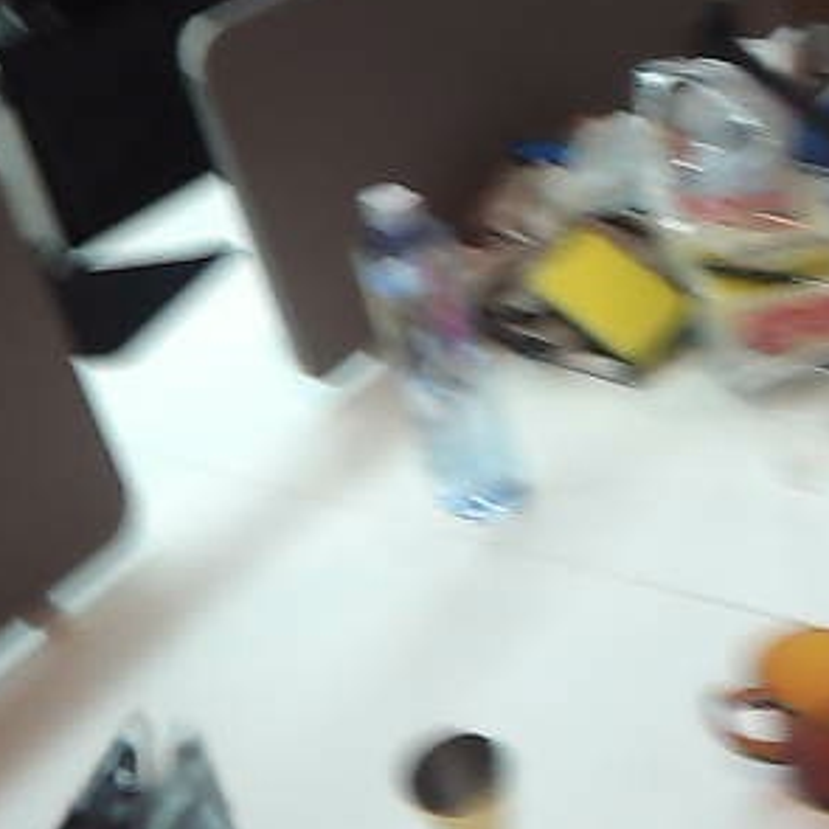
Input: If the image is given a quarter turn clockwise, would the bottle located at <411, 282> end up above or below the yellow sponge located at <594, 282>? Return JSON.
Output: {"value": "above"}
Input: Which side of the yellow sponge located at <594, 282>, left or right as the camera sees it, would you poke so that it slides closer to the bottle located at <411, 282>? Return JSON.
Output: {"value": "right"}
